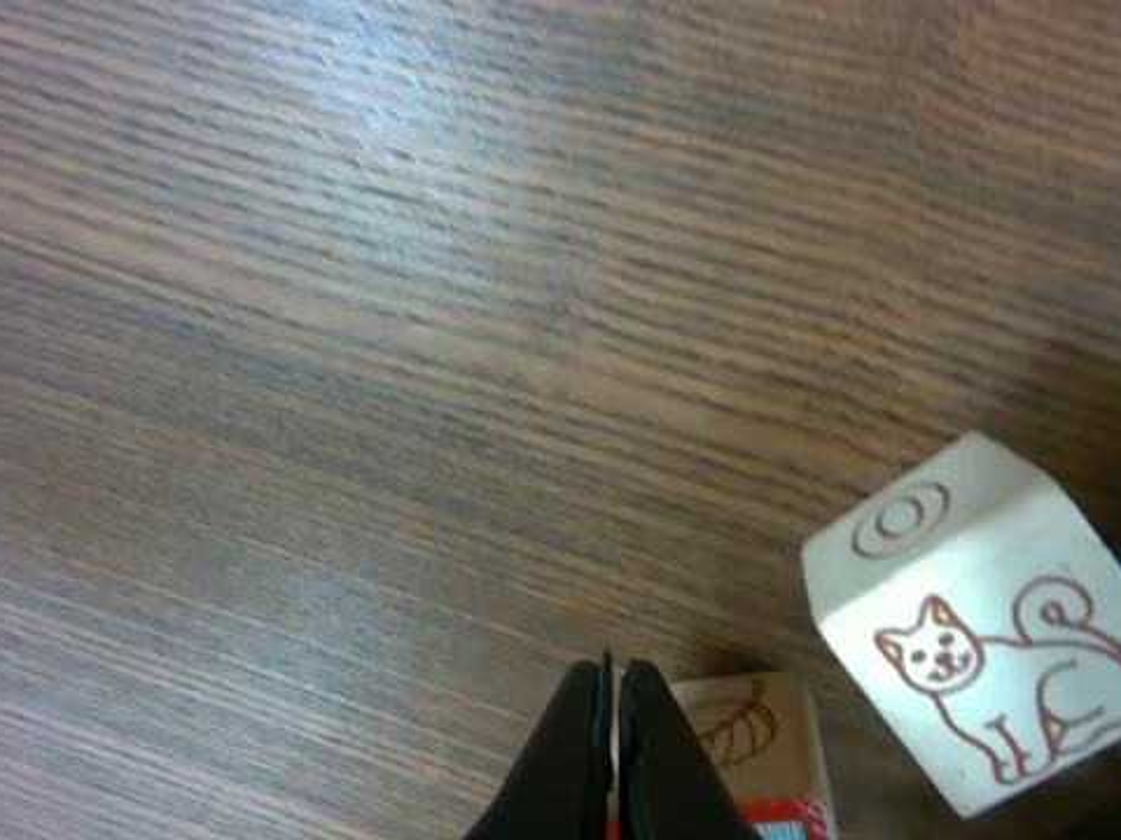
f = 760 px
[request] Were the photo reflected across its horizontal midline, where would the circle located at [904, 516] end up, left or right?
[reply] right
[request] Would a small pan to the left move the circle closer to the edge of the picture?
[reply] yes
[request] To drag a selection box from the center of the circle to the center of the pale cat cube located at [1012, 656] in top-origin pixel coordinates, would the y displacement be negative or positive?
[reply] positive
[request] Sweeping a ruler's edge bottom-to-top across the picture, which object does it meet first, the circle or the pale cat cube located at [1012, 656]?
[reply] the pale cat cube
